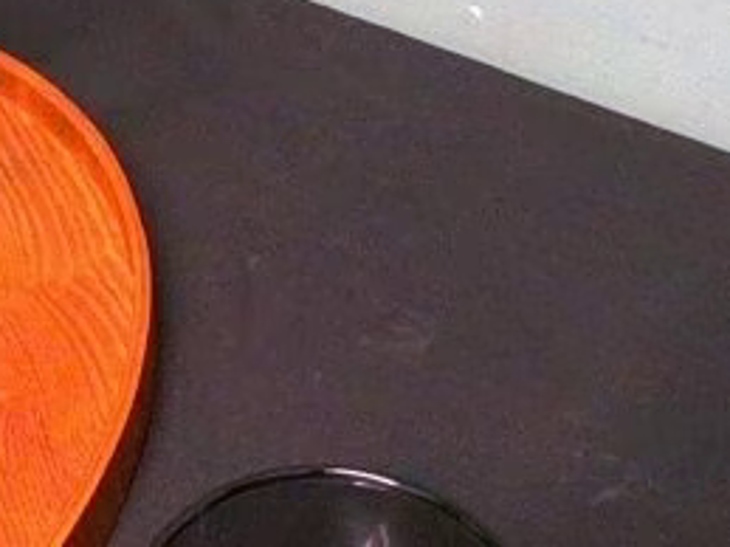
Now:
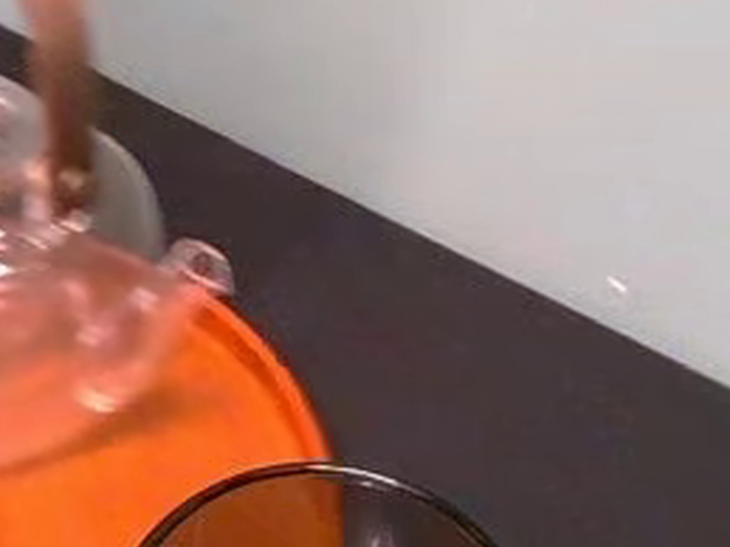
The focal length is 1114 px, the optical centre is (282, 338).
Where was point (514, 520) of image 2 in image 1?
[360, 265]
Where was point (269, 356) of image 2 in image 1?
[75, 116]
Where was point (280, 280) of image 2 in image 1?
[98, 45]
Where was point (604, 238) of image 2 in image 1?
out of view
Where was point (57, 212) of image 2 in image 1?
out of view
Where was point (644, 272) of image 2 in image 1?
out of view
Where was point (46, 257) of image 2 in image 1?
out of view
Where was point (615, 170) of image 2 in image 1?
out of view
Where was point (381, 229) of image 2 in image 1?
out of view
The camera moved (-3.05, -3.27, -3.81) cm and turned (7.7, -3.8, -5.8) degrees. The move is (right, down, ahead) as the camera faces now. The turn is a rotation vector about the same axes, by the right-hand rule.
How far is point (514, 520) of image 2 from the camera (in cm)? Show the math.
Same point in image 1: (360, 265)
Lens distortion: small
Corrected for the turn = (360, 265) rotated by (-7.7, 3.8, 5.8) degrees = (434, 427)
Parallax in y = 427 - 520 = -93 px
Pixels from centre = 427 - 338 = 89 px
Depth = (focal length × move down - pixels from centre × move ahead) / parallax = (1114 × (-3.27) - 89 × (-3.81)) / (-93) = (-3642.78 - (-339.09)) / (-93) = -3303.69 / (-93) = 35.5 cm
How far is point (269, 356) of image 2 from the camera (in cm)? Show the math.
Same point in image 1: (75, 116)
Lens distortion: small
Corrected for the turn = (75, 116) rotated by (-7.7, 3.8, 5.8) degrees = (169, 254)
Parallax in y = 254 - 356 = -102 px
Pixels from centre = 254 - 338 = -84 px
Depth = (focal length × move down - pixels from centre × move ahead) / parallax = (1114 × (-3.27) - (-84) × (-3.81)) / (-102) = (-3642.78 - 320.04) / (-102) = -3962.82 / (-102) = 38.9 cm
